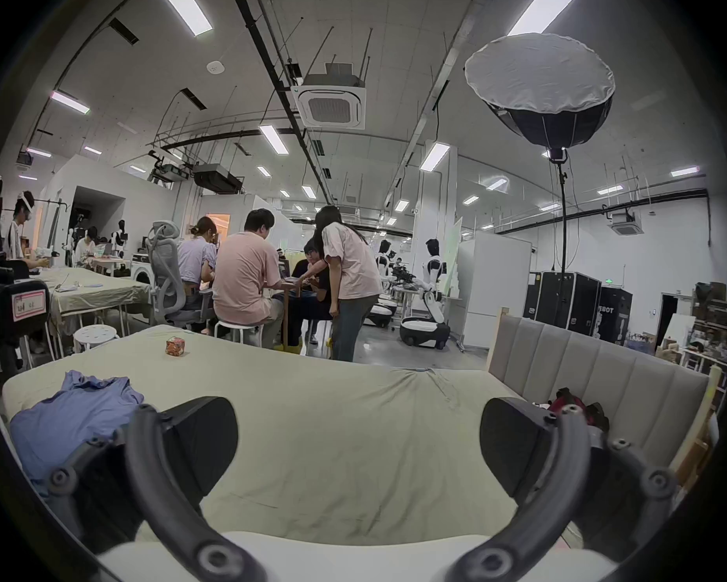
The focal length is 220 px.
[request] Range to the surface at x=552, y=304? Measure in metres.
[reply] 3.044 metres
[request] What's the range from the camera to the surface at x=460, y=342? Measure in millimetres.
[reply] 3061 millimetres
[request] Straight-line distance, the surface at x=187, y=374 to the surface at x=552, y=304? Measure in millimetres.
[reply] 4688 millimetres
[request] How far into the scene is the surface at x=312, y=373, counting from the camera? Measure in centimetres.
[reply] 89.9 centimetres
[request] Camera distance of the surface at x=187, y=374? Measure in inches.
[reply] 24.8 inches
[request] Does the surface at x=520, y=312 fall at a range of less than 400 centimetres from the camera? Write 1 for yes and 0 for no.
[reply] 1
